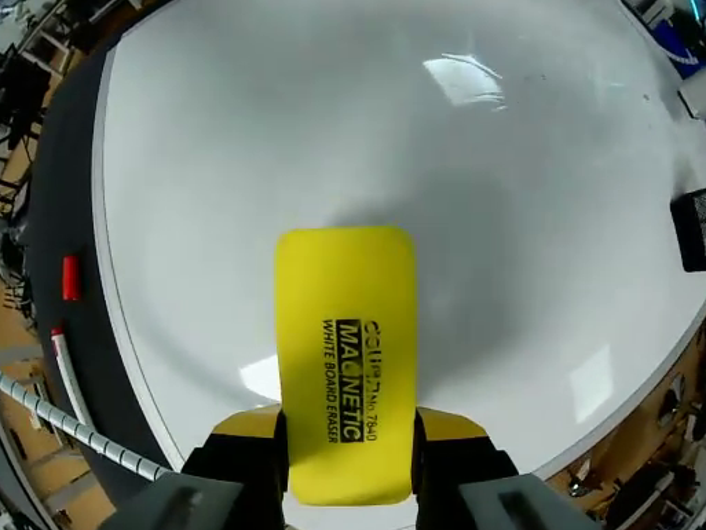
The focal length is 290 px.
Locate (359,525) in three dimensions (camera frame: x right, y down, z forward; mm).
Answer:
(5, 172, 135)

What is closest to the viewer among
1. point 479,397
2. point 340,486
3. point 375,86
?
point 340,486

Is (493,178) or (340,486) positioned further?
(493,178)

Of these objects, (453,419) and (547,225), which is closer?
(453,419)

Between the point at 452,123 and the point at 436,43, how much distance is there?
0.259 ft

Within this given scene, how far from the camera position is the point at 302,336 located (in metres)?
0.087

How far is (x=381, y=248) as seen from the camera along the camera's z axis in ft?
0.299

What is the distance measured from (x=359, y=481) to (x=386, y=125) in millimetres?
176

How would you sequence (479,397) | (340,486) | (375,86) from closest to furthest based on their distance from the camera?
(340,486) → (479,397) → (375,86)

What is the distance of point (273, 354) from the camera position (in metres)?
0.149

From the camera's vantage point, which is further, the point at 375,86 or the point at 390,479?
the point at 375,86

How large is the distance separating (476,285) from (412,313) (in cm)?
7.6

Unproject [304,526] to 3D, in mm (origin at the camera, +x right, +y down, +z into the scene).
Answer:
(-33, 177, 136)

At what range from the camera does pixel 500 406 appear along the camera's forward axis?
14.0 cm

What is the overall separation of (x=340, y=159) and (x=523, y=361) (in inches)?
6.21

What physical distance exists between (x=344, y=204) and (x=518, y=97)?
0.150 meters

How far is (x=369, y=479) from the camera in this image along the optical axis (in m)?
0.080

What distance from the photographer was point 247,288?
0.153 metres

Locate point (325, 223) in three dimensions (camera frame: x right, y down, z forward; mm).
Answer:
(-15, -22, 154)

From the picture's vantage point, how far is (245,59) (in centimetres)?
17.0

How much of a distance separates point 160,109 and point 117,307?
15.8 centimetres

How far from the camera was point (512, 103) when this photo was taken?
15.6 cm

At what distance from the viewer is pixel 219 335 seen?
0.151 metres
